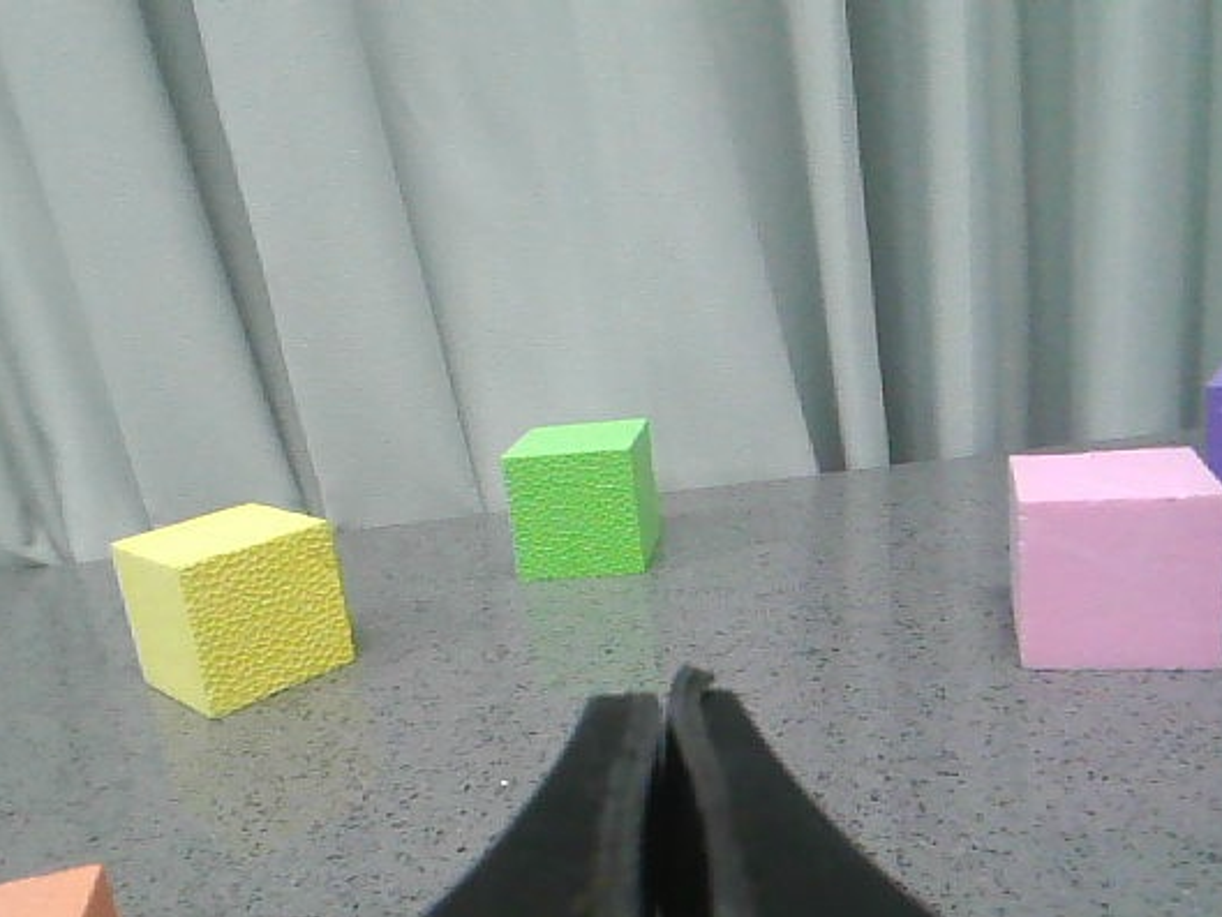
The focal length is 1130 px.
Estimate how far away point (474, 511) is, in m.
0.66
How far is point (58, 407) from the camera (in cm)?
63.6
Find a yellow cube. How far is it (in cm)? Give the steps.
Position in the image: (234, 599)
Endpoints: (135, 635), (341, 582)
Size in pixels = √((341 - 135)² + (635 - 582)²) = 213 px
Actual size ≈ 8.1 cm
Distance from the camera = focal length × actual size / size in pixels = 1130 × 8.1 / 213 = 43.0 cm
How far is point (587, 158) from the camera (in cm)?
61.7
